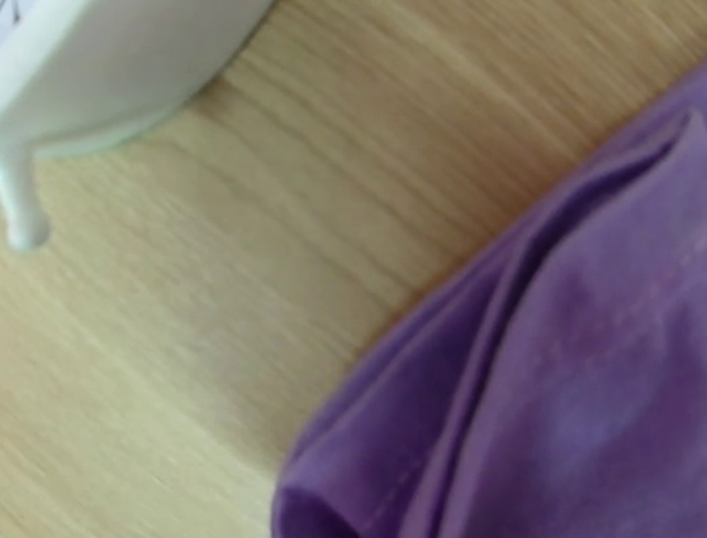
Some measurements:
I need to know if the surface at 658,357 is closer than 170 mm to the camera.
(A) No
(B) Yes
(B) Yes
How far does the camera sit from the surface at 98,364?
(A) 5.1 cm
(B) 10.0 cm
(B) 10.0 cm
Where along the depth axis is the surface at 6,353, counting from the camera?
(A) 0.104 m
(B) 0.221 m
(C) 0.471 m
(A) 0.104 m
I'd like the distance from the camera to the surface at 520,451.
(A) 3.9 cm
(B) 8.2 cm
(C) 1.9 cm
(B) 8.2 cm
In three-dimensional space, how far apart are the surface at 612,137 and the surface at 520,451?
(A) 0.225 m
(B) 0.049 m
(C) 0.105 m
(B) 0.049 m
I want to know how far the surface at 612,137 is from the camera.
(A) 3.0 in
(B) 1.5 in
(A) 3.0 in
